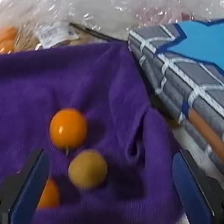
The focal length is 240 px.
distance from camera to the yellowish small fruit @ (88, 170), in m? Leave out the unit.
0.161
Which is nearer to the camera, would you say: the small orange fruit @ (67, 129) or the towel @ (11, 99)?
small orange fruit
Which one is closer up, the spot at (207, 107) or the spot at (36, 12)?
spot at (207, 107)
